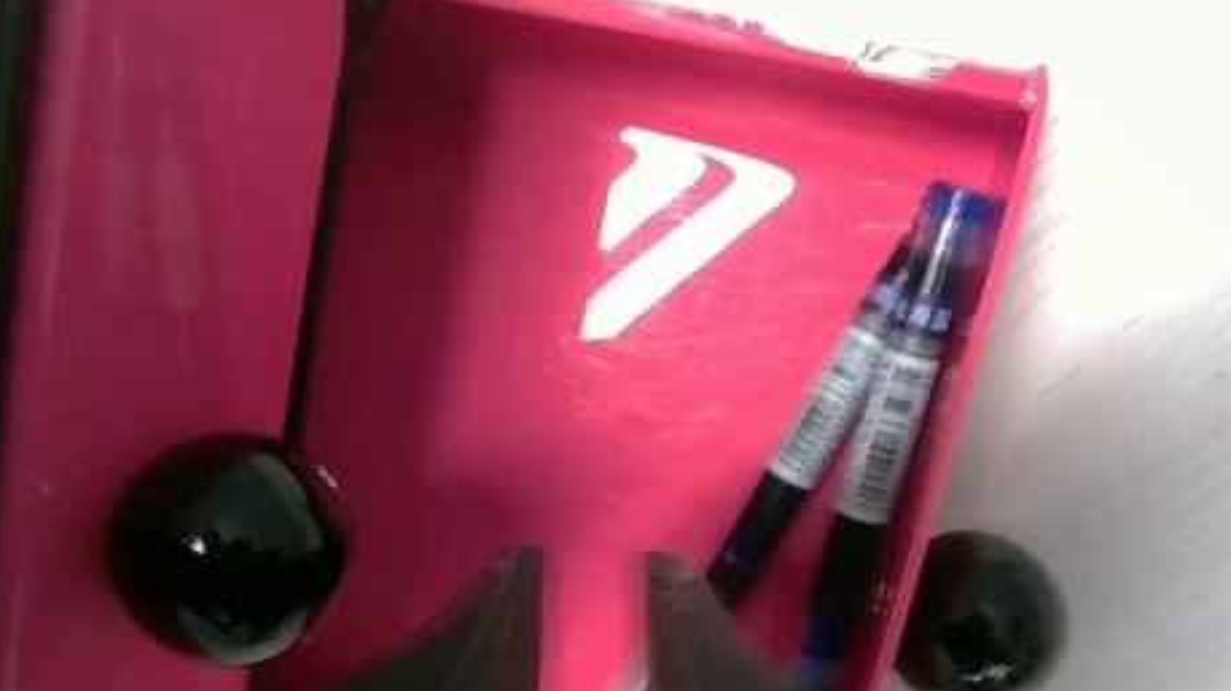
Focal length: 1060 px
If you faced the camera, which of your ears, left or right, would be farther from the black knob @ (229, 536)? Return JSON. Answer: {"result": "left"}
Suppose a fan blew on the black knob from the side that faces the centre of the picture. Which way would it get pushed, right or left? Return JSON. Answer: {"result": "left"}
